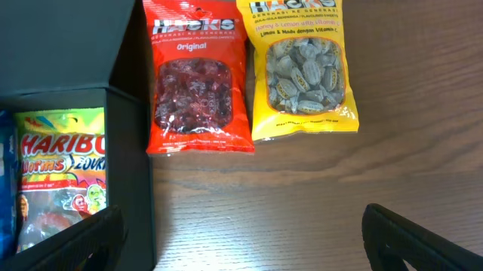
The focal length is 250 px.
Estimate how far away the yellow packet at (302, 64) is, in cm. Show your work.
Actual size ≈ 9.1 cm
Endpoints: (255, 70), (346, 60)
Size in the image = √((346 - 255)² + (70 - 60)²) = 92 px
Depth = focal length × actual size / size in the image = 250 × 9.1 / 92 = 24.7 cm
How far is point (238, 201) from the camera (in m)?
0.26
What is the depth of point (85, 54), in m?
0.21
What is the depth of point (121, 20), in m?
0.23
